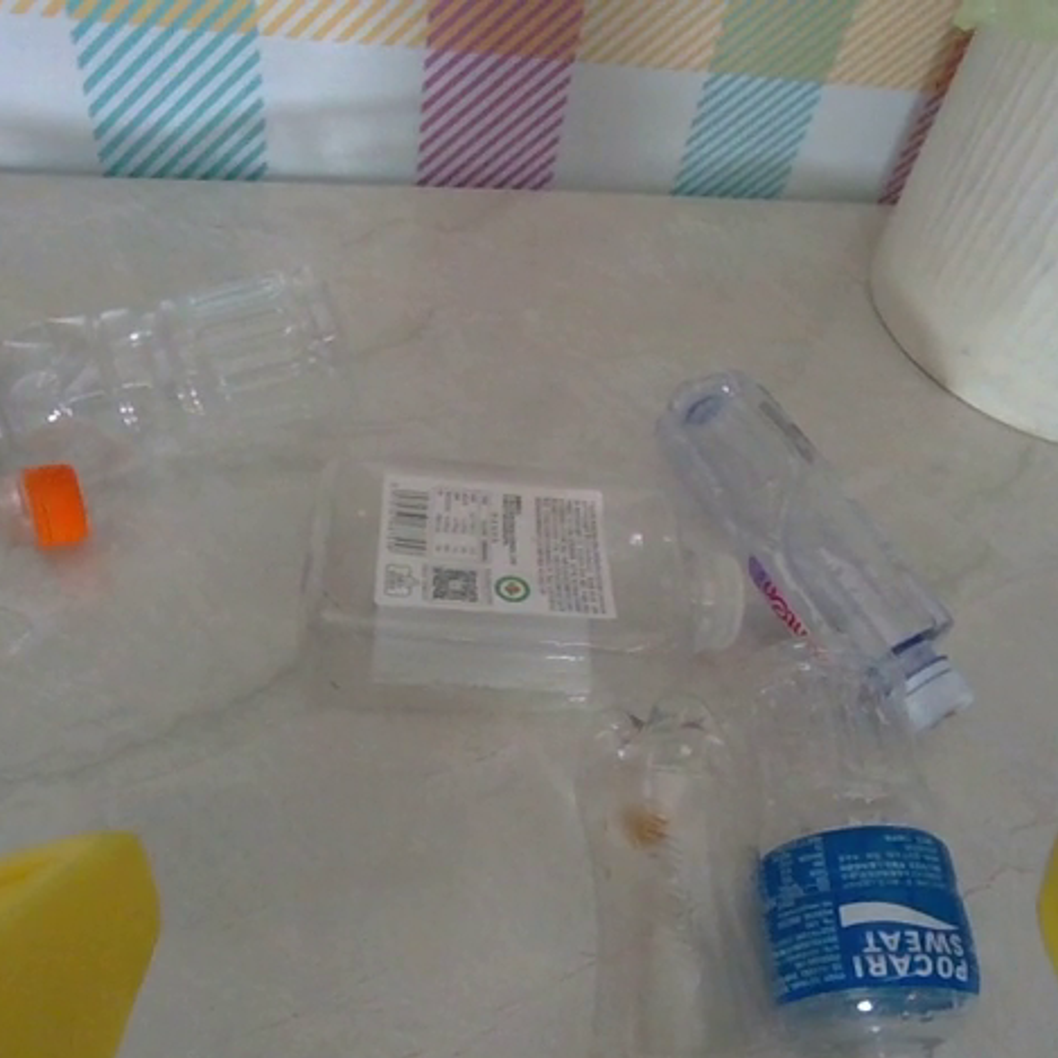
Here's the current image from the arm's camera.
Measured from the camera, the orange cap seen at 50,508 is 31.7 cm away.
From one end to the other, the orange cap seen at 50,508 is roughly 3.1 cm.
